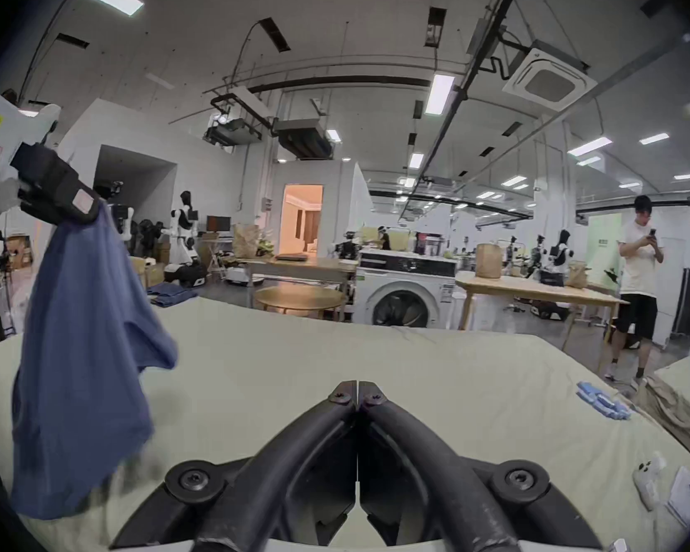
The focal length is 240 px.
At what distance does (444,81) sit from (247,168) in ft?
16.811

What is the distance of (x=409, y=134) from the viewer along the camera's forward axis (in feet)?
23.581

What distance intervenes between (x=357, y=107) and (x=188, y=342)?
297.13 inches

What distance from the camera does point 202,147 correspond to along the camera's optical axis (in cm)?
431.5

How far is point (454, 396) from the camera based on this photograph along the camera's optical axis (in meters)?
0.465

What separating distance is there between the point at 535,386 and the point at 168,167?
5985mm

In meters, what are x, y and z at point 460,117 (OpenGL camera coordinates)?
(3.431, 4.820, -5.534)

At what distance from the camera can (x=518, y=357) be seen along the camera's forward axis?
647 millimetres

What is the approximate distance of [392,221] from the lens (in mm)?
7885

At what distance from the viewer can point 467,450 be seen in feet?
0.976

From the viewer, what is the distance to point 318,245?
20.766 feet

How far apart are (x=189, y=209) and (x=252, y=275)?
8.059 feet

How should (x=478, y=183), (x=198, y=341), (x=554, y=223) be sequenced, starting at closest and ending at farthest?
(x=198, y=341) < (x=554, y=223) < (x=478, y=183)

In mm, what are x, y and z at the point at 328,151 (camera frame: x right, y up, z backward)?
(-472, 3336, -5780)

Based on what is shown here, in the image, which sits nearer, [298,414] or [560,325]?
[298,414]

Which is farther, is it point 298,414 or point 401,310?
point 401,310

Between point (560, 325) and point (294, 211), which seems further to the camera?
point (294, 211)

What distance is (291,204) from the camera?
6.688m

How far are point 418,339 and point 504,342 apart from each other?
0.374 m

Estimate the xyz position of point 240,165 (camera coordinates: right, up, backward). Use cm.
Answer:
(-285.5, 299.5, -558.0)

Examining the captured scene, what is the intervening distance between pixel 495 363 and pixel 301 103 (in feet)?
24.883

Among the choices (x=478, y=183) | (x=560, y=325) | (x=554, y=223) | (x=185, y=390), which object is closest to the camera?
(x=185, y=390)

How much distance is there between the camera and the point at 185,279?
10.147 ft
